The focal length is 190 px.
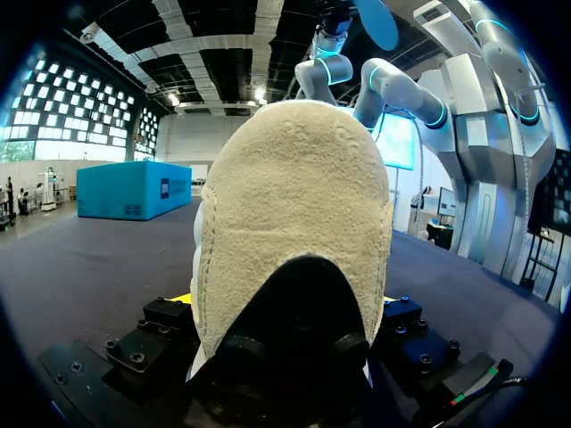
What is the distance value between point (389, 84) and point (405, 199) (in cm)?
316.3

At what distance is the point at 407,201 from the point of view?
111.94 inches

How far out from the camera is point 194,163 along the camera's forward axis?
257.86 inches

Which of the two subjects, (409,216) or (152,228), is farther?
(409,216)

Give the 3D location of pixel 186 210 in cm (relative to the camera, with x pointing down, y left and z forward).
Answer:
(-2.3, 28.6, 50.8)

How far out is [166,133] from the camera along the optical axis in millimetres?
5996

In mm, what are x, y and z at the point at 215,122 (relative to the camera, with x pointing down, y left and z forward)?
(-3816, 2698, 6466)

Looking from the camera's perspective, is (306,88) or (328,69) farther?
(306,88)

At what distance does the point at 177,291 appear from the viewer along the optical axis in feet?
0.459

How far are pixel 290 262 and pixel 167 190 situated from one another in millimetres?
532

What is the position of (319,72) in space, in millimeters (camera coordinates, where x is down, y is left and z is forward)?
(-430, -107, 426)

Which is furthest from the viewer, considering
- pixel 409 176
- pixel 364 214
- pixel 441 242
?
pixel 409 176

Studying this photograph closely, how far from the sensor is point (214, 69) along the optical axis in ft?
12.606

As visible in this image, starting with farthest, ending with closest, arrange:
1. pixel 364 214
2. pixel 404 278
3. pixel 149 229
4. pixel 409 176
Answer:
1. pixel 409 176
2. pixel 149 229
3. pixel 404 278
4. pixel 364 214

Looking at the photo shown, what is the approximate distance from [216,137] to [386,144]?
6.556 metres

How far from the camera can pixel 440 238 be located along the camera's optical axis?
5.797 ft

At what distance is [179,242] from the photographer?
255 millimetres

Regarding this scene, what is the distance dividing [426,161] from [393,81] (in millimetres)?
2957

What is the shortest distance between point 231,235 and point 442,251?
1.408 ft

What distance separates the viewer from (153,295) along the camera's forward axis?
124 mm

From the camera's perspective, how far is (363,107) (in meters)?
0.515

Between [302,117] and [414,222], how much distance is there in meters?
3.185

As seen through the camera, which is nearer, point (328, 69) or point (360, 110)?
point (328, 69)
